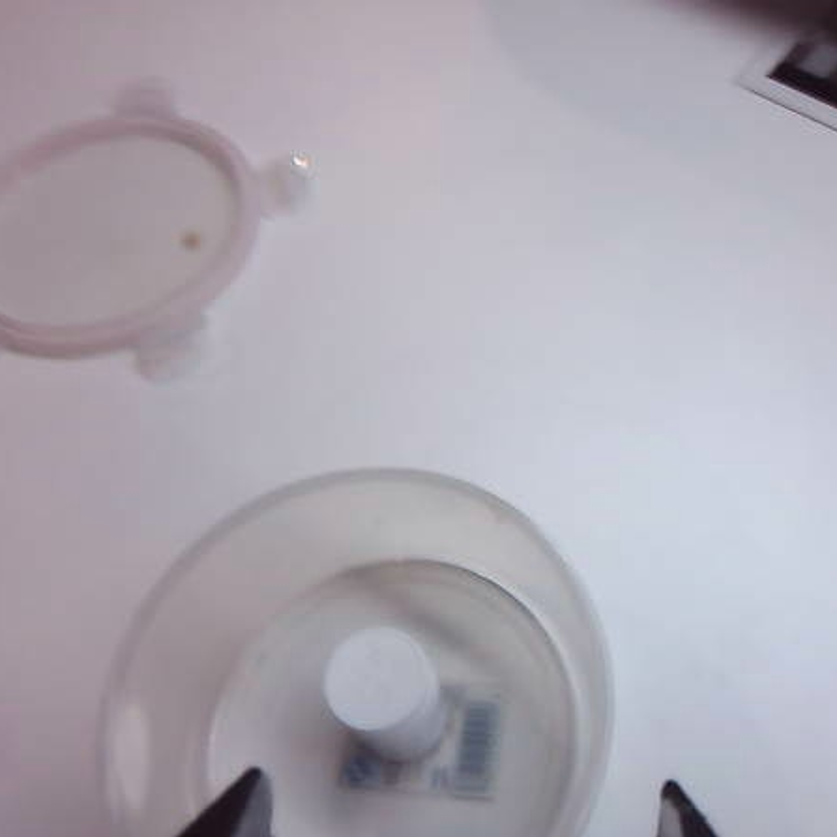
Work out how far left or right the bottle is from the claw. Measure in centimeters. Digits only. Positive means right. -4.1
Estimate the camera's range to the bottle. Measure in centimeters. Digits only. 26.7
